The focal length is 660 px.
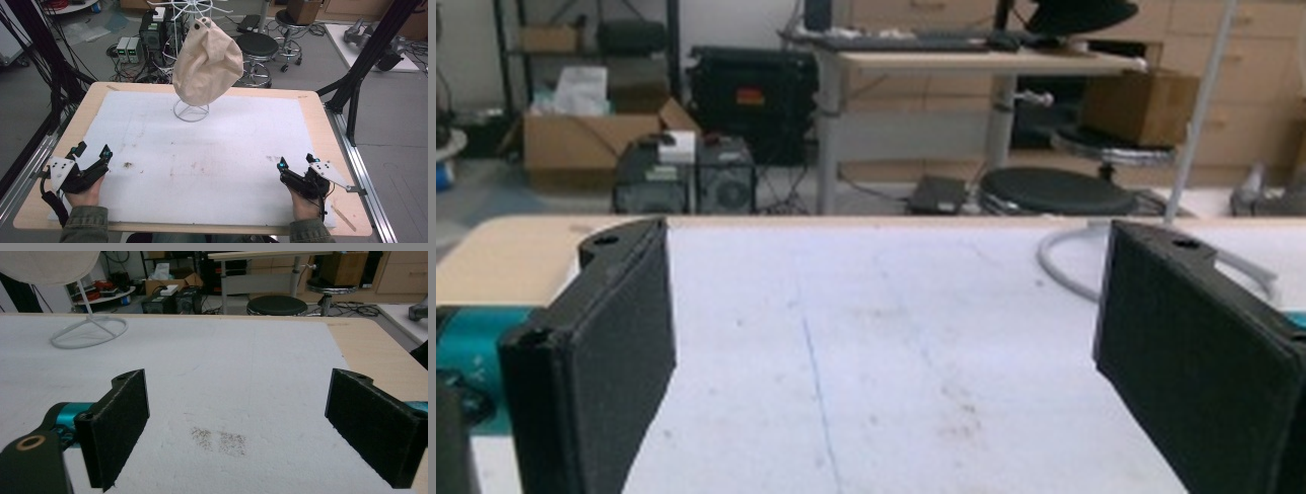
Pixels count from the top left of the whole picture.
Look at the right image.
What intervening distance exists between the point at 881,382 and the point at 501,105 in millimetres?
3213

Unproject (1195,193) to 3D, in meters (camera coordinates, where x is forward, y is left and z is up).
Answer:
(2.902, -1.370, 0.228)

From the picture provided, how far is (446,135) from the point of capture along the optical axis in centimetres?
251.8

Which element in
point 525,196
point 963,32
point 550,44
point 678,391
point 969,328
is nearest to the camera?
point 678,391

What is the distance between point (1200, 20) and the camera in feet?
9.152

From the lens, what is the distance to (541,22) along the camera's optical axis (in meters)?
2.929

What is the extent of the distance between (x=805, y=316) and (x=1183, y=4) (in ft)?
9.586

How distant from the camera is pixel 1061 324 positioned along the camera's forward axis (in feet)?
1.167

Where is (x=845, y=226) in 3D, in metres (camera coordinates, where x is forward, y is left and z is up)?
(0.466, 0.019, 0.014)

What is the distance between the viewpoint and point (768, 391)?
0.279 meters

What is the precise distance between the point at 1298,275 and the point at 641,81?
2864 mm

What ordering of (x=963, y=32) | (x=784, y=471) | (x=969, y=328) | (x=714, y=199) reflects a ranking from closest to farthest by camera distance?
(x=784, y=471), (x=969, y=328), (x=714, y=199), (x=963, y=32)

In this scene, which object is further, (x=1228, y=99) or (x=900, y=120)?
(x=1228, y=99)

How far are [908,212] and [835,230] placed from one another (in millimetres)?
1978

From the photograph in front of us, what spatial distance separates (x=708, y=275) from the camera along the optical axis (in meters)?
0.378

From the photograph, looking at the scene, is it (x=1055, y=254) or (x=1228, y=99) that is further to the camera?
(x=1228, y=99)

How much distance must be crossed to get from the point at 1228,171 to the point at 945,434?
3256 mm

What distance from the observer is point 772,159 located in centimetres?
290.3

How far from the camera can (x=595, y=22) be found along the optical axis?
2971 mm

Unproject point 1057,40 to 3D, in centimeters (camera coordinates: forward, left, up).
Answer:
(187.1, -51.8, 57.5)

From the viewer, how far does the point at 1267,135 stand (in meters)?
3.036

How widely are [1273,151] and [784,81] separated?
2207 mm

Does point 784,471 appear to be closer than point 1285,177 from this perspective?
Yes
